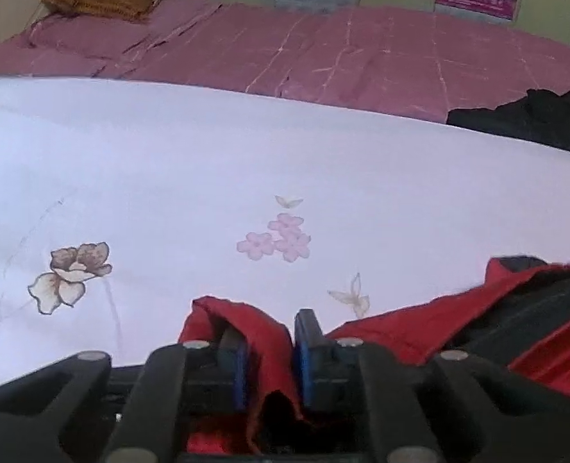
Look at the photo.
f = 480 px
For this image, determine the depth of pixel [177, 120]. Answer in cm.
35.1 centimetres.

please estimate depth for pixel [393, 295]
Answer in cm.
24.2 centimetres.

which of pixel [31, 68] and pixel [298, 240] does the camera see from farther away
Pixel [31, 68].

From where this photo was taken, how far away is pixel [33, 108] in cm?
34.9 centimetres.

